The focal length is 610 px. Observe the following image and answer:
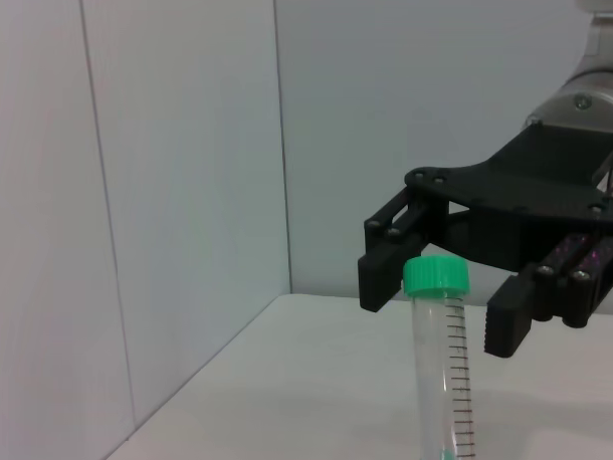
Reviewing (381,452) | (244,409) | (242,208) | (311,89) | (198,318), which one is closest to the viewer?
(381,452)

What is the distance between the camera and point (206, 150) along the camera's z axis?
659mm

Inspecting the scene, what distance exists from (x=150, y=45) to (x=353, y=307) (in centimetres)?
44.0

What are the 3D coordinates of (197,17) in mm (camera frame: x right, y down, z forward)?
(-111, -217, 630)

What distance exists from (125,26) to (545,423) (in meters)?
0.498

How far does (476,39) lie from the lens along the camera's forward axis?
0.757 metres

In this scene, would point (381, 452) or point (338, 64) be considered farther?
point (338, 64)

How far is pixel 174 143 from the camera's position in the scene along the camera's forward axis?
59.7cm

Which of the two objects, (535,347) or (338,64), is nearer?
(535,347)

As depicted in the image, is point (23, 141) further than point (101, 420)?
No

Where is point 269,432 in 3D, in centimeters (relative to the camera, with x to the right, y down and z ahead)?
(-3.3, 18.0, 54.4)

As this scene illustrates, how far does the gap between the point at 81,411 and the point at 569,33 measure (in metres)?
0.656

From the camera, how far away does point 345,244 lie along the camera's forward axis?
2.886 feet

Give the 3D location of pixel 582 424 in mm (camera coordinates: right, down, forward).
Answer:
(241, 170, 540)

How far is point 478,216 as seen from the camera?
26.3 cm

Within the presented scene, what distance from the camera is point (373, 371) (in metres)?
0.652

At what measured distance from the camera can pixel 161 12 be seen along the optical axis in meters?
0.567

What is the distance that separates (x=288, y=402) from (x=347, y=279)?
32.3 centimetres

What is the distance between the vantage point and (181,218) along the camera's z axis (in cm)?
61.6

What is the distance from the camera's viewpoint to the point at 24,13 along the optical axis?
1.355 ft

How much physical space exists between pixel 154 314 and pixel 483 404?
0.321 meters

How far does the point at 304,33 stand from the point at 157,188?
35.8 centimetres

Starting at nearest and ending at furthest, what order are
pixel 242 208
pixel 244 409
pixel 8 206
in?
pixel 8 206 < pixel 244 409 < pixel 242 208
